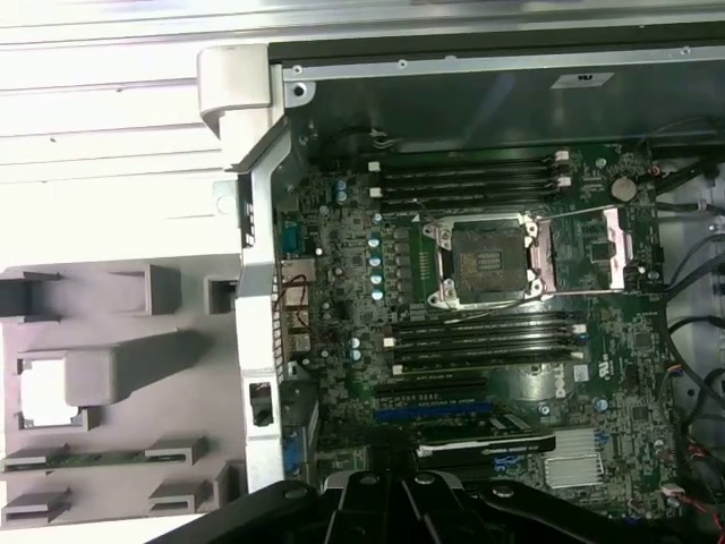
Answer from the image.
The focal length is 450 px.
What is the Euclidean distance between pixel <255, 228> and pixel <57, 54>? [millimetres] Use a full sentence.
Answer: The distance of pixel <255, 228> from pixel <57, 54> is about 306 mm.
Pixel <305, 387> to pixel <474, 402>, how far? [millimetres] Use a full sentence.
Answer: The real-world distance between pixel <305, 387> and pixel <474, 402> is approximately 134 mm.
Is pixel <270, 127> set back farther from the camera than pixel <624, 104>?
Answer: no
Pixel <474, 402> or pixel <270, 351>: which one is farther away from the camera? Use a full sentence.
Answer: Of the pair pixel <474, 402> and pixel <270, 351>, the one farther out is pixel <474, 402>.
How far does pixel <255, 228> lie from the point of view of this shot? [millimetres] Use a full sentence.
Answer: Pixel <255, 228> is at a depth of 222 mm.
Depth of pixel <57, 54> from the viewer? [millimetres] Use a full sentence.
Answer: Seen from the camera, pixel <57, 54> lies at a depth of 377 mm.
